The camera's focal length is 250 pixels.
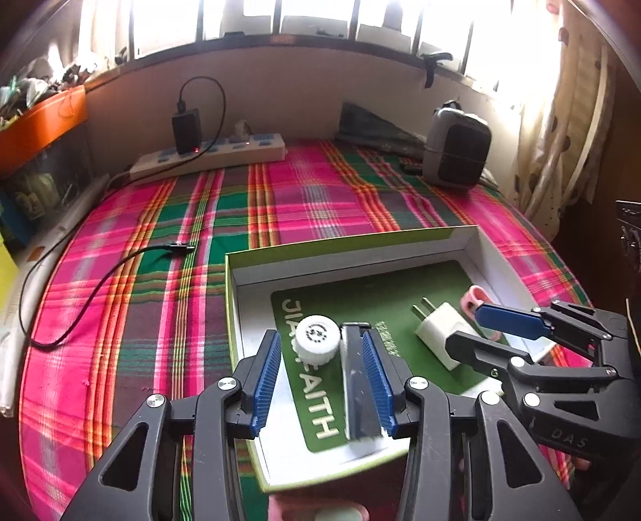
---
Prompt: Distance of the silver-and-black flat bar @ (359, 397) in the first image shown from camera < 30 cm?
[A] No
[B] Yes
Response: [B]

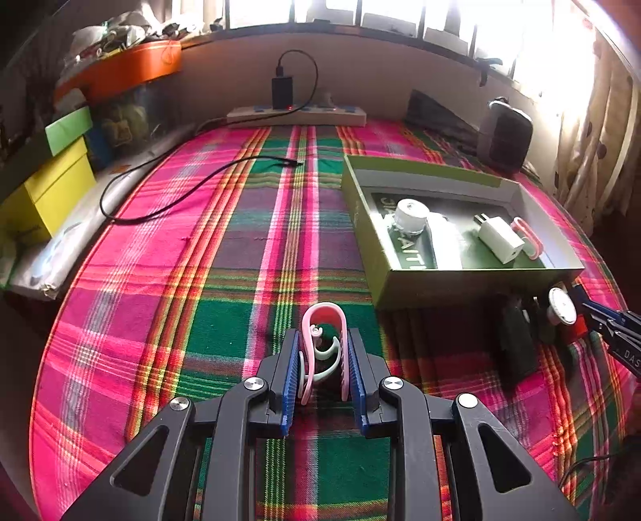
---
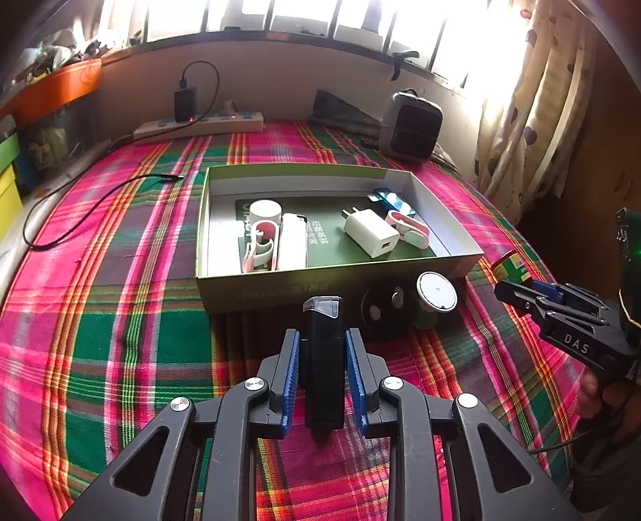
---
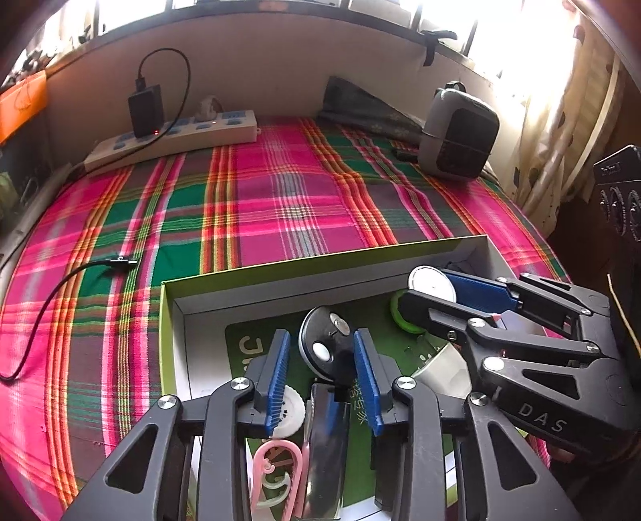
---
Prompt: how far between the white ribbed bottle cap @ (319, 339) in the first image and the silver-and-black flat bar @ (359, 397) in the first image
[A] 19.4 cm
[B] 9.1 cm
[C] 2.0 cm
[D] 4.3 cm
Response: [D]

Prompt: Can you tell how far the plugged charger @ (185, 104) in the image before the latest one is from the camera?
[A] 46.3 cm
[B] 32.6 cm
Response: [B]

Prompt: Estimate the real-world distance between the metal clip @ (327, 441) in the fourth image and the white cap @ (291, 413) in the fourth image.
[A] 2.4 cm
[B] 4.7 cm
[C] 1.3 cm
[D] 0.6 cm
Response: [A]

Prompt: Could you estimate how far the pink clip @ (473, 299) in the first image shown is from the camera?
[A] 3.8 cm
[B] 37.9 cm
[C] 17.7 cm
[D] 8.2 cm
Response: [C]

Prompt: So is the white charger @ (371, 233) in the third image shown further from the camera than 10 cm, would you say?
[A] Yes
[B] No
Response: [A]

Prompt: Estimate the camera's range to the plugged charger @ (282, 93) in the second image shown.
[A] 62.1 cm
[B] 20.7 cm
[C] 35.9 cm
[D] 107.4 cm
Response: [C]

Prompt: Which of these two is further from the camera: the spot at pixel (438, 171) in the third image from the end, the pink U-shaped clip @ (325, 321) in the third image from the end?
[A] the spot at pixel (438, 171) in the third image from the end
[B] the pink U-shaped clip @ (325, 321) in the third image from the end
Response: [A]

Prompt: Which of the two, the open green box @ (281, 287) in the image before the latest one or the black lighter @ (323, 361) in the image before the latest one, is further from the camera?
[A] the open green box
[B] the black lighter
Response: [A]

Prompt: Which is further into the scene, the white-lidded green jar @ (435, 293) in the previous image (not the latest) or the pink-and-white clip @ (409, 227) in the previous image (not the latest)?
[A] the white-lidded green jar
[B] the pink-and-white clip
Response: [B]

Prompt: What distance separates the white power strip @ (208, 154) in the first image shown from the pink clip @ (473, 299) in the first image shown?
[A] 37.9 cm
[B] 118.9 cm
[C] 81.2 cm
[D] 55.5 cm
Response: [A]

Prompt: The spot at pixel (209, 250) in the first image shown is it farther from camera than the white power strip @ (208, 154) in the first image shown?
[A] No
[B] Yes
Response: [A]

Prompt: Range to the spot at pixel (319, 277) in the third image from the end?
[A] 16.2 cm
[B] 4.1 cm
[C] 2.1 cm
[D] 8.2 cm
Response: [A]

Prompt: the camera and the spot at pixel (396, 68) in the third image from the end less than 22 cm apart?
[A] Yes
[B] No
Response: [B]

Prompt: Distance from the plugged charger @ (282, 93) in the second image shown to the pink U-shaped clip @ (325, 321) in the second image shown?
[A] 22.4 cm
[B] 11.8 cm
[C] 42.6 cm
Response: [C]

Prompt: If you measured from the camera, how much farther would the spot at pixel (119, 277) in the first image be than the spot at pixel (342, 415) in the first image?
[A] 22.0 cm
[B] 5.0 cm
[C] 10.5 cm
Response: [B]

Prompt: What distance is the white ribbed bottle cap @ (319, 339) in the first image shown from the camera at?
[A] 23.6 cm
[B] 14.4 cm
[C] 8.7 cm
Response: [B]

